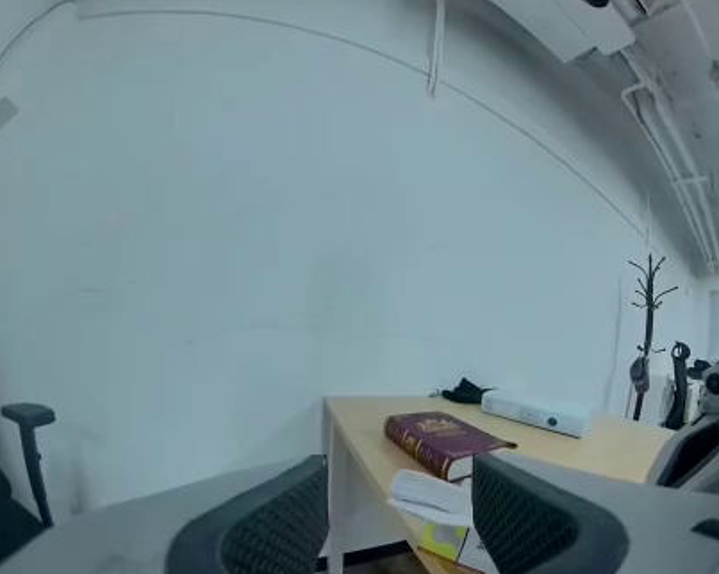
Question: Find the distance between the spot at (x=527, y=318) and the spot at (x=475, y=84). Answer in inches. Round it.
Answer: The distance is about 47 in.

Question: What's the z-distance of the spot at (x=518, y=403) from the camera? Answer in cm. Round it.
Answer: The depth is 66 cm.

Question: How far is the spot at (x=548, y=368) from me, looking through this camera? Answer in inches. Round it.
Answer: I'd estimate 45 in.

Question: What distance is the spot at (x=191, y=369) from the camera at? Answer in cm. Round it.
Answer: The camera is 71 cm from the spot at (x=191, y=369).

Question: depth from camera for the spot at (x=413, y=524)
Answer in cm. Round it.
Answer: About 26 cm from the camera.

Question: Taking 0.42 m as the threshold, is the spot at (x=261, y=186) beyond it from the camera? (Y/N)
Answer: Y

